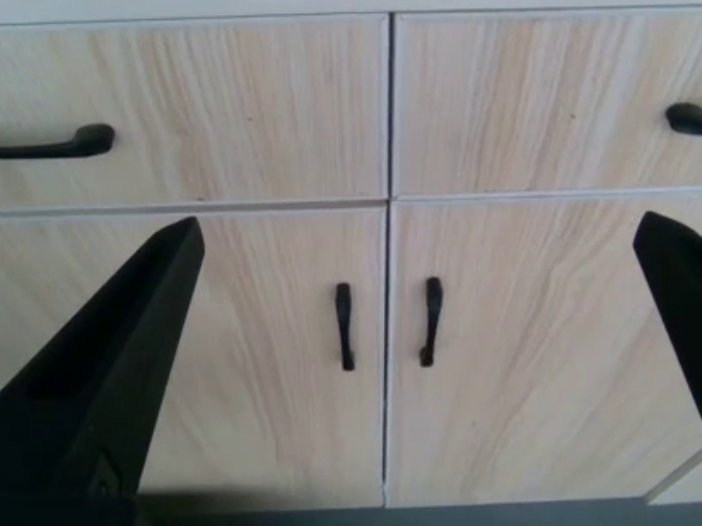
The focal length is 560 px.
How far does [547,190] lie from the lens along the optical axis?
15.74 inches

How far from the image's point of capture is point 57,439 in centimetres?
7.1

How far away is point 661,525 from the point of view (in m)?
0.935

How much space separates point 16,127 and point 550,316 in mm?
438

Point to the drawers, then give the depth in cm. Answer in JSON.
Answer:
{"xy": [111, 111], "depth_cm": 32.8}

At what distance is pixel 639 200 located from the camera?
1.296 feet

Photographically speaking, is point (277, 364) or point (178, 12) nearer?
point (178, 12)

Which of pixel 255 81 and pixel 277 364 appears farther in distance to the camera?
pixel 277 364

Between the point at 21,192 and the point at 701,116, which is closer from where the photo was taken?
the point at 701,116

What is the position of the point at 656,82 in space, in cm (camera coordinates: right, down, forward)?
(18.1, -10.7, 32.0)

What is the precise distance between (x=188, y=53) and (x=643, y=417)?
2.239 ft

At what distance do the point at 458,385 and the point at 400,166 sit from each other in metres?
0.326

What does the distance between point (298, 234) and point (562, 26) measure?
231 mm

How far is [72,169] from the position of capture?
36.7 cm

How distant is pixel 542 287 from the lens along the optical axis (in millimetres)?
476

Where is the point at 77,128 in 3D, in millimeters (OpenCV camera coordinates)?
(-160, -79, 337)

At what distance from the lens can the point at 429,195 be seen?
40.0cm

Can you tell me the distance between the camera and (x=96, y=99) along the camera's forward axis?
32.0 cm
